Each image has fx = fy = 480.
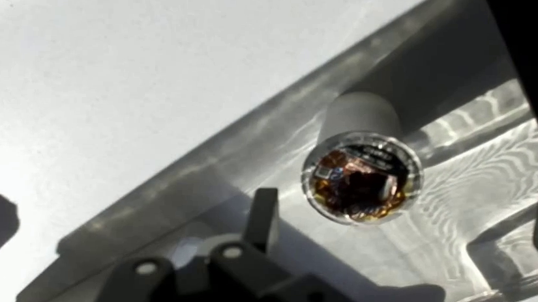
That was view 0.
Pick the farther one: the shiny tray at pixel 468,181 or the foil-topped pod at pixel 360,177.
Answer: The shiny tray.
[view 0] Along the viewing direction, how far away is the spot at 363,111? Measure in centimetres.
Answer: 19.7 cm.
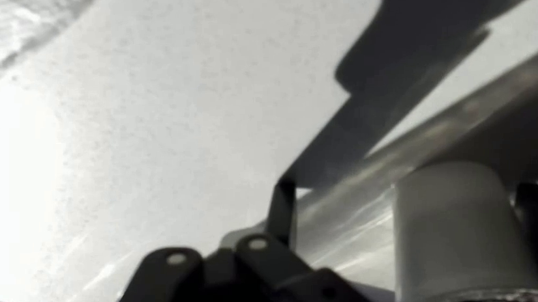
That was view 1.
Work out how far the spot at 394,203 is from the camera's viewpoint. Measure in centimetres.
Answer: 15.5 cm.
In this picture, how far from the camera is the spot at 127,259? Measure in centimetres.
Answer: 20.4 cm.
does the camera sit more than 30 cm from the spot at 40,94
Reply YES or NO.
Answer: NO.
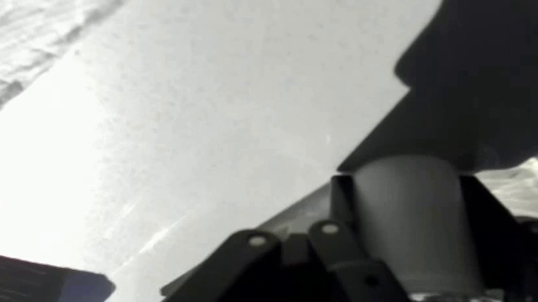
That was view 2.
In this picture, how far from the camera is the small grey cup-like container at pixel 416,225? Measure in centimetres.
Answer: 13.6 cm.
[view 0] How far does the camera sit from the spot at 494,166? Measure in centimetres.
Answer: 23.1 cm.
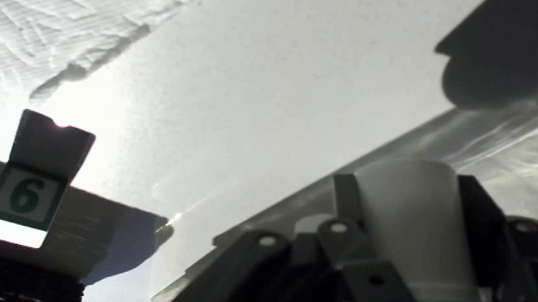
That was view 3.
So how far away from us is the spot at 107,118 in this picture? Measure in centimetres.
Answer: 20.2 cm.
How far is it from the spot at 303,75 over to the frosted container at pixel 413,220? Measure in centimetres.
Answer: 6.1 cm.
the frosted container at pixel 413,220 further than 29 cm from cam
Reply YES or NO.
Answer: NO.
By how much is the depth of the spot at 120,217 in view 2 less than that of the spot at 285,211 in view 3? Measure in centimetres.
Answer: 5.5 cm.
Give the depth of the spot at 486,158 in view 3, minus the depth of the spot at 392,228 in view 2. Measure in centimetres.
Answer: 4.8 cm.
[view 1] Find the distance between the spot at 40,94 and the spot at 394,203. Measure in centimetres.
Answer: 10.8 cm.
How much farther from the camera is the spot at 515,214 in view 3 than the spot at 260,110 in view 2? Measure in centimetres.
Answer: 8.2 cm.
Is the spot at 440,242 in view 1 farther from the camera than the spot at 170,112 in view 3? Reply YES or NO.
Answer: NO.
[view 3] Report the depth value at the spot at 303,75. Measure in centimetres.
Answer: 16.1 cm.
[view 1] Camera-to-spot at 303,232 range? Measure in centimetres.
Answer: 18.2 cm.
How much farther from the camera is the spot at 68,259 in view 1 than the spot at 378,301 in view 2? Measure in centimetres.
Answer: 11.7 cm.
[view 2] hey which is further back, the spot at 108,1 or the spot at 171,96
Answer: The spot at 171,96.
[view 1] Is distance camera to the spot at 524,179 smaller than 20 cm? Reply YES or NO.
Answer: YES.
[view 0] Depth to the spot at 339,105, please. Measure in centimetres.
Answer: 21.1 cm.
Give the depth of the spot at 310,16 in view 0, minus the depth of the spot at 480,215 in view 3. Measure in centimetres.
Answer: 6.6 cm.
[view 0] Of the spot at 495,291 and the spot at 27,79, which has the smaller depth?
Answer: The spot at 27,79.
